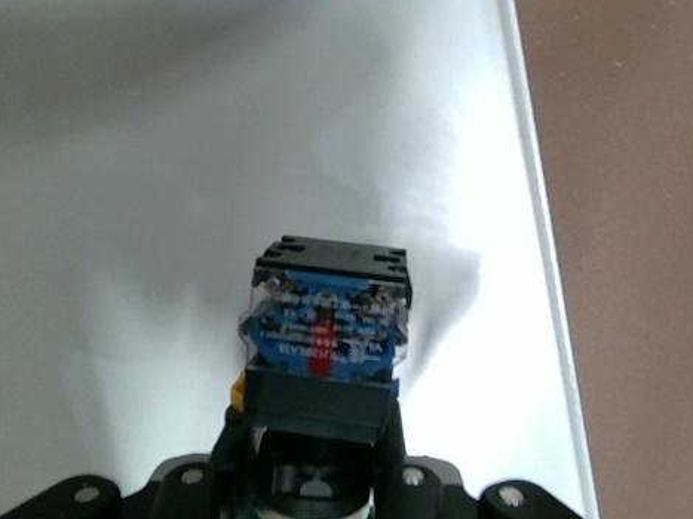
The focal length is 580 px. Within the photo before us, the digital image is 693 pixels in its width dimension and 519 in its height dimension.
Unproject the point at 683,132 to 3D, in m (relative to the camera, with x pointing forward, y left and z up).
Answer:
(0.245, -0.148, 0.056)

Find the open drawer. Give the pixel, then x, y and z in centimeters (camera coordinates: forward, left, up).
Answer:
(178, 209), at (19.1, 5.6, 1.7)

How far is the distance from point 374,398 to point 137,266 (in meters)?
0.11

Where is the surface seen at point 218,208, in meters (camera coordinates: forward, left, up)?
(0.191, 0.042, 0.017)

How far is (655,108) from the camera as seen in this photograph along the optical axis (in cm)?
24.3

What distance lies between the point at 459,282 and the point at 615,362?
12.1 cm

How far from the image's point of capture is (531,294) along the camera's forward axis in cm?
19.6

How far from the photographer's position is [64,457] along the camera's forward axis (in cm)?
21.0

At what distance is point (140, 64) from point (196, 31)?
2.1 centimetres

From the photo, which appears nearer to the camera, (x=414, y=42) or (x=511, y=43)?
(x=414, y=42)

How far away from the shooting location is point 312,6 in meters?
0.17

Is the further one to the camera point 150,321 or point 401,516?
point 150,321

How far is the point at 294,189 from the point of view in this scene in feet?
0.62

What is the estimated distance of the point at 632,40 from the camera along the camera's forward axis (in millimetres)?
237

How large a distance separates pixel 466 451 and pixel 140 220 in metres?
0.14

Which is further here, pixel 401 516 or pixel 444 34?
pixel 444 34

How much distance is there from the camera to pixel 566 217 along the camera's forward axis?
0.26 meters

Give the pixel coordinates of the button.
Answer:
[322,374]

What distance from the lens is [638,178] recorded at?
250mm
